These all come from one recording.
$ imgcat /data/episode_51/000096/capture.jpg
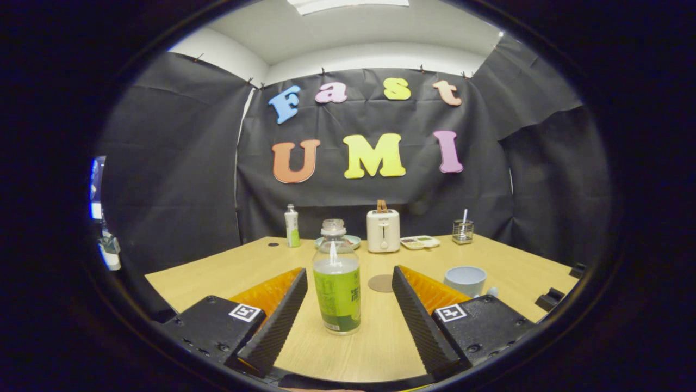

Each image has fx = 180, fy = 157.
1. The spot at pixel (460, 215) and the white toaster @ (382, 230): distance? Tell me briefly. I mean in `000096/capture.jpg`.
Just about 551 mm.
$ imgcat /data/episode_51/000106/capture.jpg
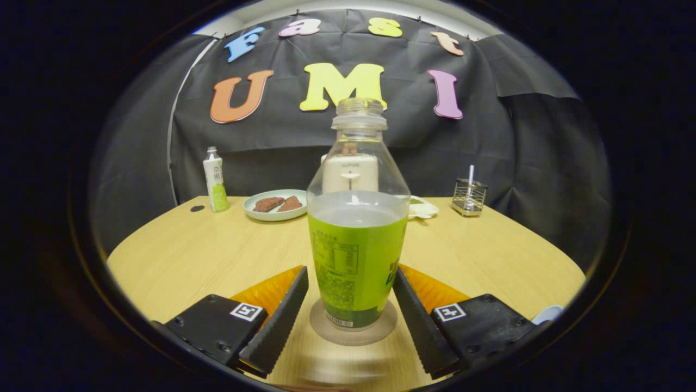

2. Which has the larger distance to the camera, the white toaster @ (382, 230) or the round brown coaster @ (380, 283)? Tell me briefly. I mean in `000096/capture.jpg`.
The white toaster, by depth.
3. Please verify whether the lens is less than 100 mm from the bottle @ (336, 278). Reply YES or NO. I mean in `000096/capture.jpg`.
NO
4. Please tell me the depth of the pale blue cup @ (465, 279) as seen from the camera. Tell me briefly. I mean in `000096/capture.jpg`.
Approximately 212 mm.
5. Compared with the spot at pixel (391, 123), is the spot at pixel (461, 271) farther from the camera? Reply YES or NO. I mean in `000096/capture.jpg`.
NO
